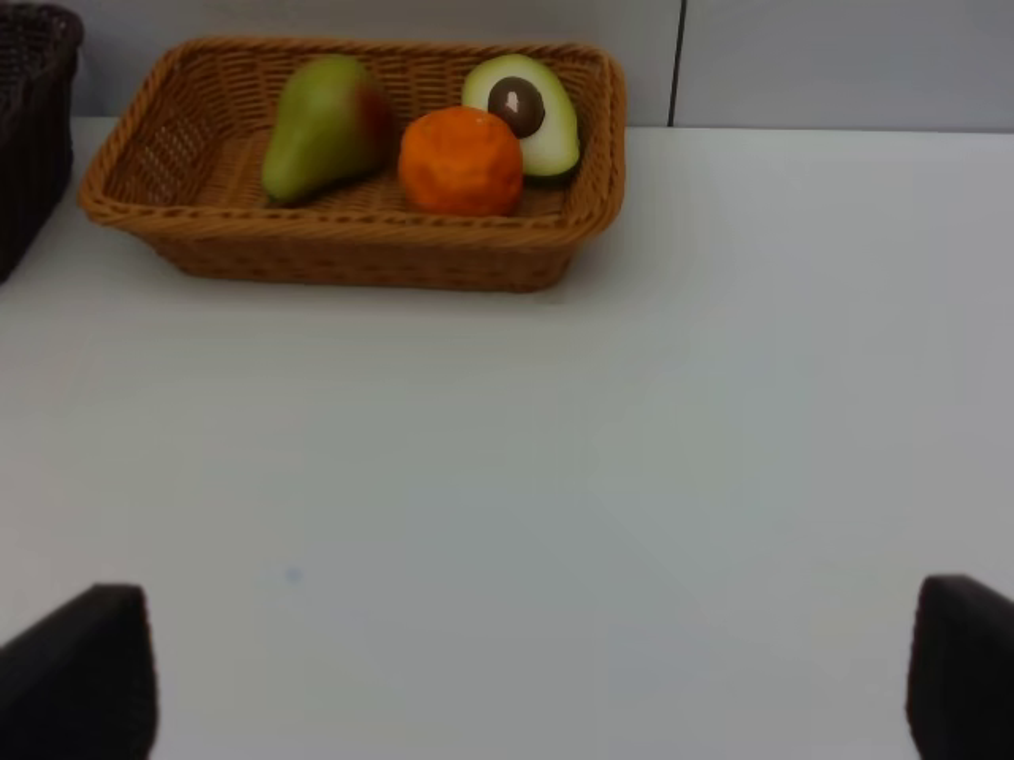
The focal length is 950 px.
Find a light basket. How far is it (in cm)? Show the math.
Position in the image: (341, 255)
Edges: (94, 158), (625, 170)
Apparent size = √((625 - 94)² + (170 - 158)²) = 531 px
Actual size ≈ 29.6 cm
Depth = focal length · actual size / apparent size = 950 · 29.6 / 531 = 53.0 cm
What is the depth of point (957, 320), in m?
0.533
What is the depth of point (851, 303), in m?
0.546
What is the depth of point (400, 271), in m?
0.544
